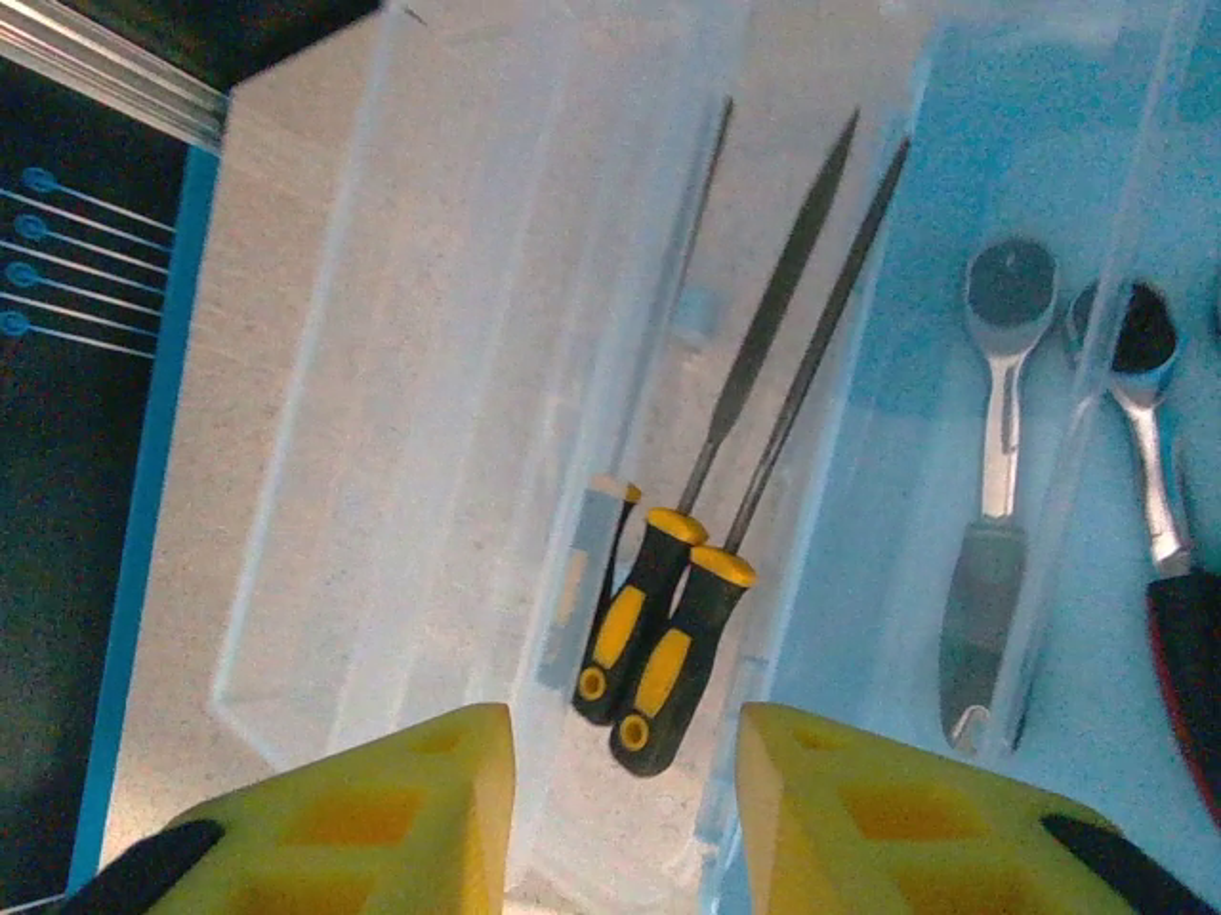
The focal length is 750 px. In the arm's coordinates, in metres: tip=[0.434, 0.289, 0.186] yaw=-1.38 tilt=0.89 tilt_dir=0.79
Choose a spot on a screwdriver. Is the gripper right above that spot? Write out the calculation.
Screwdriver: at (645, 734)
Going straight down, the gripper lands at: (933, 682)
Gap right in the image ≈ -0.053 m
Gap up in the image ≈ -0.010 m
Image right, in the arm's axes = (cos(yaw), sin(yaw)) = (cos(-1.38), sin(-1.38)) = (0.190, -0.982)
Image up, in the arm's axes = (-sin(yaw), cos(yaw)) = (0.982, 0.190)
Move = gap right × image right + gap up × image up = -0.053 × (0.190, -0.982) + (-0.010) × (0.982, 0.190) = (-0.020, 0.050) m
New position = tip + move = (0.434, 0.289) + (-0.020, 0.050) = (0.414, 0.339) m
Length of the move = √((-0.020)² + 0.050²) = 0.054 m
Lined up (within 0.02 m)? 0.054 ≥ 0.02, so no
